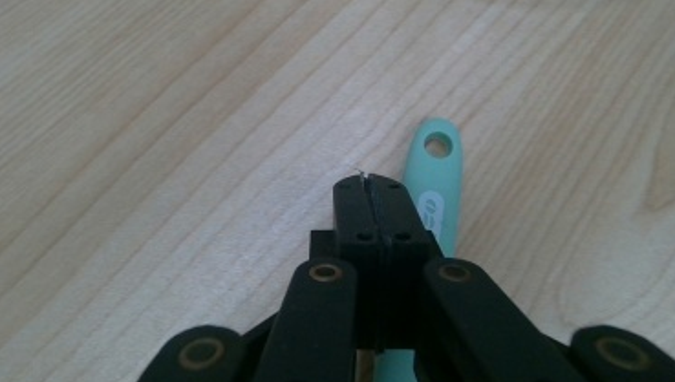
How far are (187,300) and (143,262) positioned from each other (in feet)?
0.057

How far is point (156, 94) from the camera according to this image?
4.83 inches

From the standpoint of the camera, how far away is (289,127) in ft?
0.396

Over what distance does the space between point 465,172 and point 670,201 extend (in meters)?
0.059

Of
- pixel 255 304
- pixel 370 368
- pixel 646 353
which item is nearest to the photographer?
pixel 646 353

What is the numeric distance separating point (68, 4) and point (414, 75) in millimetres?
117

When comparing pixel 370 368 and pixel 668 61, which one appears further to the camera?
pixel 668 61

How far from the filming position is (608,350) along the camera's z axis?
0.189 feet

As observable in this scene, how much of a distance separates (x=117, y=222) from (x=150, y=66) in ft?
0.164

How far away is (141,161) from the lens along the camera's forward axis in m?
0.119

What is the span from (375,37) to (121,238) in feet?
0.325

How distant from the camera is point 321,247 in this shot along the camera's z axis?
0.088m

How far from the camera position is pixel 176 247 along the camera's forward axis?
0.114 meters

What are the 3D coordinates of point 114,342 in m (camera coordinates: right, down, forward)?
(-0.063, 0.043, 0.109)

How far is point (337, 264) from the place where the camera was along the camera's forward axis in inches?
2.92

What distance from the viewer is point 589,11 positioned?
128mm

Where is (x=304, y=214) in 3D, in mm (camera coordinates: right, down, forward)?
(-10, 7, 116)

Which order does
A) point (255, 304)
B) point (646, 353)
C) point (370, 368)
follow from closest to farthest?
point (646, 353), point (370, 368), point (255, 304)

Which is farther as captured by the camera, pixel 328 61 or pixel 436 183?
pixel 328 61

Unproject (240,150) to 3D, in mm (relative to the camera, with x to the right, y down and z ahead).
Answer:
(-29, -12, 119)

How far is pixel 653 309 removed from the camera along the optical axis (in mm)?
111

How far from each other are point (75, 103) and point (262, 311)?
0.088m

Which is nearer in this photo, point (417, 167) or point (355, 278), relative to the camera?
point (355, 278)
